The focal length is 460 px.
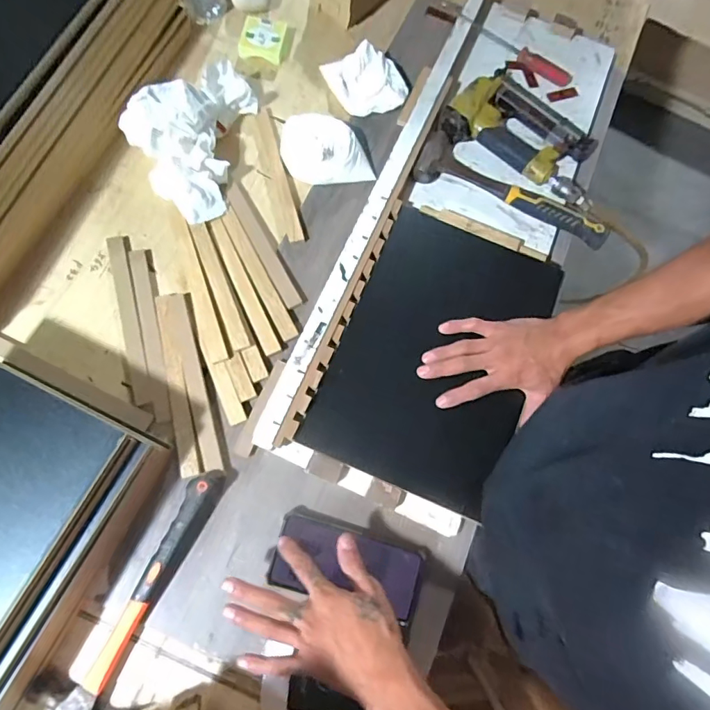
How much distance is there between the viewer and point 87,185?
822mm

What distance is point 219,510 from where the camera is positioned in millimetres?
517

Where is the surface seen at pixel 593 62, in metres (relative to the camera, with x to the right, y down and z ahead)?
(0.379, -0.464, 0.727)

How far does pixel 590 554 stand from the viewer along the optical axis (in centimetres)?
27.8

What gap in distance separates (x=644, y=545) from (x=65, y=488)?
471mm

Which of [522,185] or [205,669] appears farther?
[522,185]

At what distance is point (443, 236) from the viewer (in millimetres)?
602

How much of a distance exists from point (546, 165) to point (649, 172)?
1325mm

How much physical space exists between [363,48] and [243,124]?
21.0 centimetres

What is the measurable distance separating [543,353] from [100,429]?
47.4 centimetres

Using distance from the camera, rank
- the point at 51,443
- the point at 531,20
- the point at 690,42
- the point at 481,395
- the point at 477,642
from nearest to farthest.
the point at 51,443 → the point at 481,395 → the point at 531,20 → the point at 477,642 → the point at 690,42

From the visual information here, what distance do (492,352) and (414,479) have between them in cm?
16.8

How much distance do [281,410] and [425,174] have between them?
37.6 centimetres

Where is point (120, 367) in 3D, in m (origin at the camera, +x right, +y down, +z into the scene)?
(-0.287, 0.015, 0.561)

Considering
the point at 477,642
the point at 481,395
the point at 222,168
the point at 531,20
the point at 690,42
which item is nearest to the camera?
the point at 481,395

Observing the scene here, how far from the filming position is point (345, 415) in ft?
1.722

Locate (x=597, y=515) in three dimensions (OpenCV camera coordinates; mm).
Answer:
(153, 101, 289)

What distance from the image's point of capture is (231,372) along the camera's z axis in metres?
0.551

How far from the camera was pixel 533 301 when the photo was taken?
0.573 meters

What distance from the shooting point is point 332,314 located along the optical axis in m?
0.549

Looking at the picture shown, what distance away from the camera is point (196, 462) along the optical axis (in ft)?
1.711

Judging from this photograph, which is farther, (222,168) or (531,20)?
(531,20)

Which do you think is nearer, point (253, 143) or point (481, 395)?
point (481, 395)
